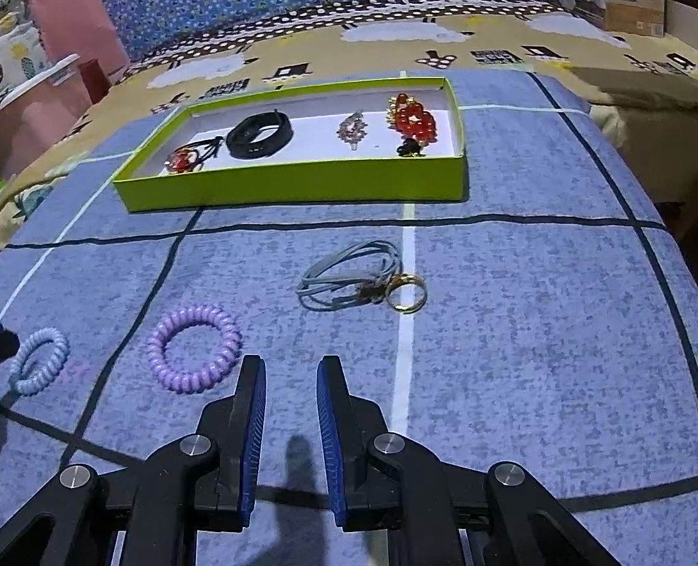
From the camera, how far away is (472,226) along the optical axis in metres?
0.227

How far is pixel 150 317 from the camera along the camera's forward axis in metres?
0.212

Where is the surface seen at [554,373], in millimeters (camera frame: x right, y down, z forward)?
(93, 40, 157)

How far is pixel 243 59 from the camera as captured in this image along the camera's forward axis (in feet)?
2.857

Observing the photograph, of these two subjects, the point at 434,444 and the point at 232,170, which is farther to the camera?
the point at 232,170

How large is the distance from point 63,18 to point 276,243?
173.7cm

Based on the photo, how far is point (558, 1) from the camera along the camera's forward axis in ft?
3.190

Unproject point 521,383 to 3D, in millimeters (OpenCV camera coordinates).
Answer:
(77, 44, 157)

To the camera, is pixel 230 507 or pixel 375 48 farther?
pixel 375 48

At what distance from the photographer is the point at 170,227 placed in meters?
0.275

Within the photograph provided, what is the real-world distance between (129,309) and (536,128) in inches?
13.70

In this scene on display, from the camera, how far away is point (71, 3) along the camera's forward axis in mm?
994

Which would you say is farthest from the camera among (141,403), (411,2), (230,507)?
(411,2)

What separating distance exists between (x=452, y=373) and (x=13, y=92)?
122.3cm

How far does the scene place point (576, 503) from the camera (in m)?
0.117

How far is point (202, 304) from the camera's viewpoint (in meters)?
0.214

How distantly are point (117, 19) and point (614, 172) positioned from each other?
5.590ft

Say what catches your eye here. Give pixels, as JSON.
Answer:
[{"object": "black band", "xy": [259, 135]}]
